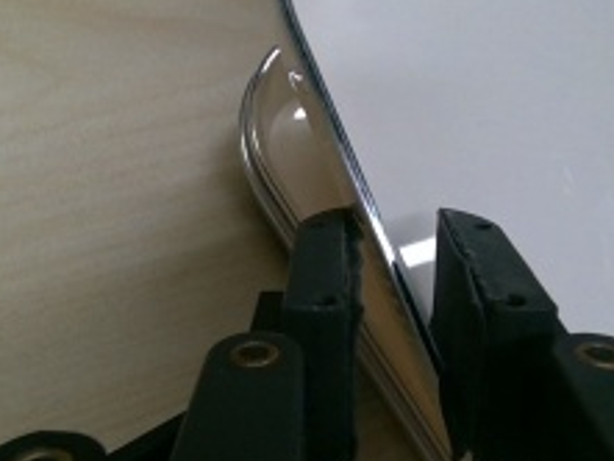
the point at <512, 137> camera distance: 14 cm
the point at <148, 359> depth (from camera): 13 cm
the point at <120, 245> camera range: 13 cm
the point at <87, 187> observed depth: 14 cm
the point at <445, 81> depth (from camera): 13 cm
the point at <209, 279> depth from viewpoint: 14 cm
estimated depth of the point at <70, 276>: 13 cm
